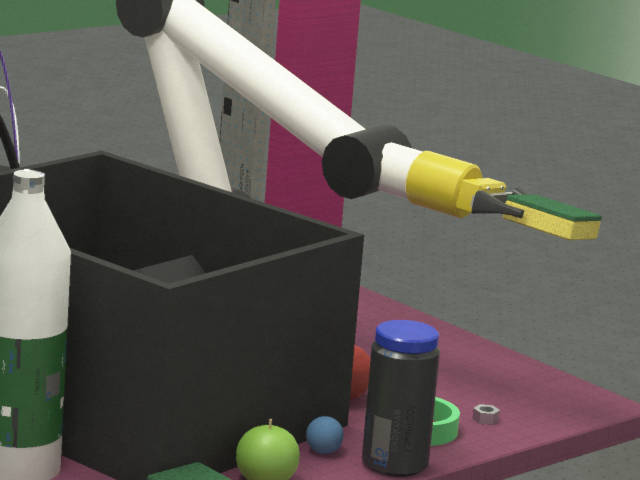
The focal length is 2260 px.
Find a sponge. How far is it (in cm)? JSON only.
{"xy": [554, 217], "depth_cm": 247.9}
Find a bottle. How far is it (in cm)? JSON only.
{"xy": [32, 332], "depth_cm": 221.0}
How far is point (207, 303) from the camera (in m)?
2.238
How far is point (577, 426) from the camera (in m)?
2.527
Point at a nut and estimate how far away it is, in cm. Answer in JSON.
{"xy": [486, 414], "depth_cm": 250.7}
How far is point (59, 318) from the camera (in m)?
2.226
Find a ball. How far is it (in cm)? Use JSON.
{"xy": [324, 435], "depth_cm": 237.1}
